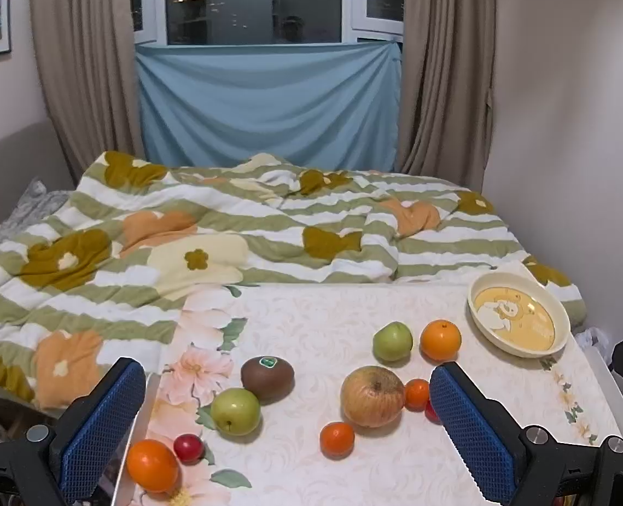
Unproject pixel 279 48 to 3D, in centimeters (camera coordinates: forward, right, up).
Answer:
(139.4, -13.6, 97.7)

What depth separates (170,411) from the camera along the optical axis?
34.6 cm

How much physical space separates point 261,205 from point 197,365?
75.5 cm

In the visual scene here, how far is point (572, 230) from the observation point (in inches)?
35.77

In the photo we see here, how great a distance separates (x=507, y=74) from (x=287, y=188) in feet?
3.695

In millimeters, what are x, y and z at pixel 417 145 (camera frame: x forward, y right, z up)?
(1531, 518, 525)

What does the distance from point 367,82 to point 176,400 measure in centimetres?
160.5

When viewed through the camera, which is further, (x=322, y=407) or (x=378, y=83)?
(x=378, y=83)

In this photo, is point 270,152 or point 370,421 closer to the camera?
point 370,421

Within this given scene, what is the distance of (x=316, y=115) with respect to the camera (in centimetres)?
159.4

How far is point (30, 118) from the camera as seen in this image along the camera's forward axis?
3.563ft

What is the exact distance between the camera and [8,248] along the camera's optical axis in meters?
0.699

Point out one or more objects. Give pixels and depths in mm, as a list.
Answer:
- kiwi [267,378]: 363 mm
- red plum [189,448]: 294 mm
- brownish apple [372,396]: 322 mm
- flowered quilt [210,237]: 928 mm
- white floral table [319,494]: 278 mm
- cream bear plate [517,320]: 482 mm

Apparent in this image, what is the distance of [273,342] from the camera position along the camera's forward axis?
0.452m

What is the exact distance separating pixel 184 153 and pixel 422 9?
1.368 metres

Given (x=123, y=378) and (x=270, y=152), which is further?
(x=270, y=152)

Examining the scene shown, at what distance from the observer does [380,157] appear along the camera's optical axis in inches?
68.19

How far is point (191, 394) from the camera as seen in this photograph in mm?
374
